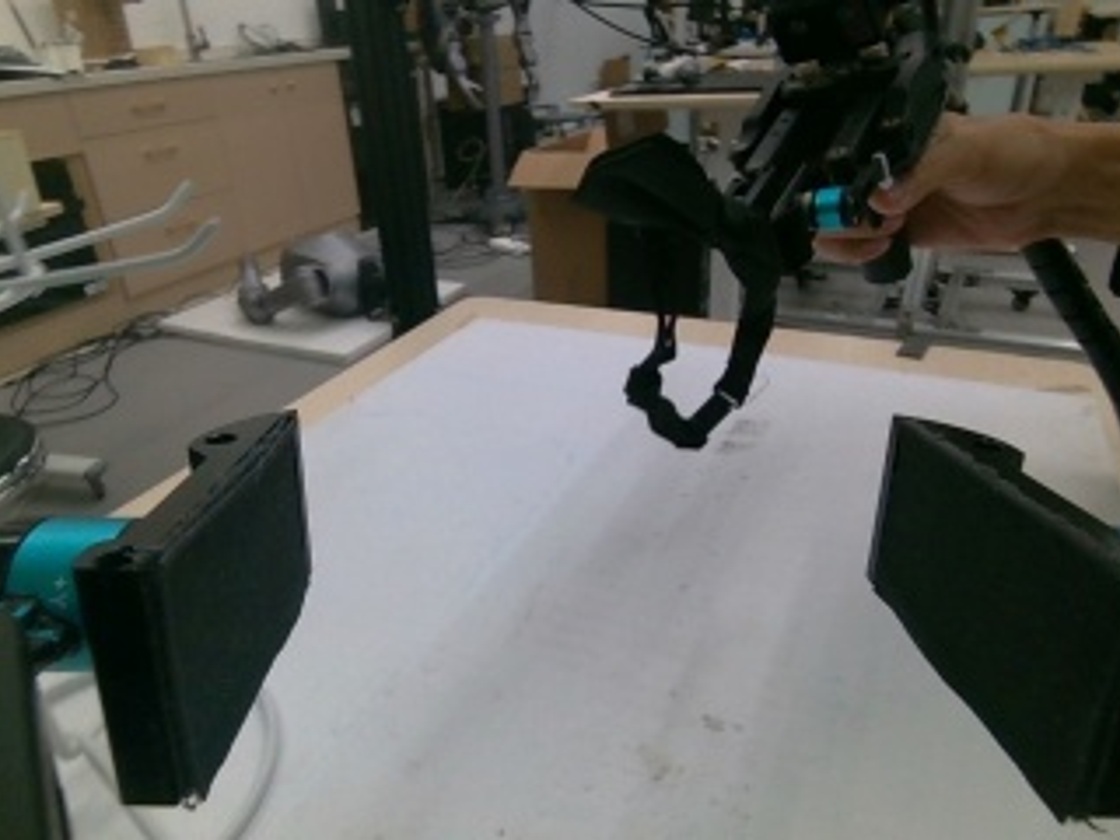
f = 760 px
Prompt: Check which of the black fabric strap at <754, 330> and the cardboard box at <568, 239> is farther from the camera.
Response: Probably the cardboard box.

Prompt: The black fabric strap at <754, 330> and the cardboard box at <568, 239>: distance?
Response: approx 2134 millimeters

